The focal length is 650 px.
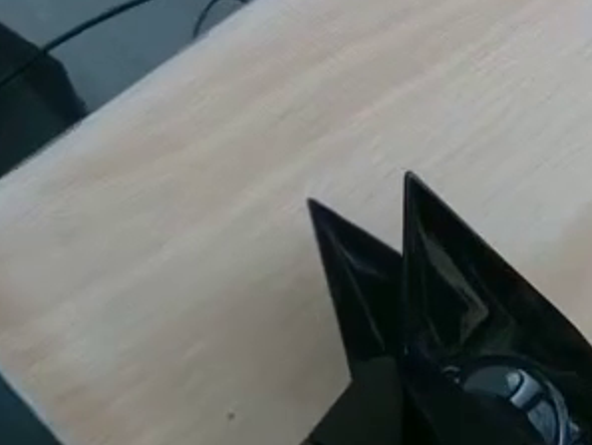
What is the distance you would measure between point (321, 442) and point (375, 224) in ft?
0.27

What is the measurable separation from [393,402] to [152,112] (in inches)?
3.43

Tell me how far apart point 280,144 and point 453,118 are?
0.142 ft

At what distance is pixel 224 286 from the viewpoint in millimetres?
141

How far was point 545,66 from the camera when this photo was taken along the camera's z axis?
16.3 cm

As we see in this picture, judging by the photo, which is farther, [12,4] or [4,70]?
[12,4]

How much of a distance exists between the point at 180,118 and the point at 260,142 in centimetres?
1.8

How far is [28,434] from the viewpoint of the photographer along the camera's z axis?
0.10m

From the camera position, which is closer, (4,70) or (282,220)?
(282,220)

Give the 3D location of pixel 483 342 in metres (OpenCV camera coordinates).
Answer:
(0.037, 0.024, 0.123)

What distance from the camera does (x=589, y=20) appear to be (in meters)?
0.17

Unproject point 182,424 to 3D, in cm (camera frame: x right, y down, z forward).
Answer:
(-2.4, 4.3, 13.6)

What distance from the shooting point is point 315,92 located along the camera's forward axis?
151mm

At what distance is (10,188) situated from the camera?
0.14m

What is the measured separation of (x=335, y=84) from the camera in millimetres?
152

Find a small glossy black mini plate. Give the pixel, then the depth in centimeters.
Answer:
[497,322], 12.6 centimeters

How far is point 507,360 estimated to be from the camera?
4.87 inches

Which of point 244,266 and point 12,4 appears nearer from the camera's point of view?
point 244,266
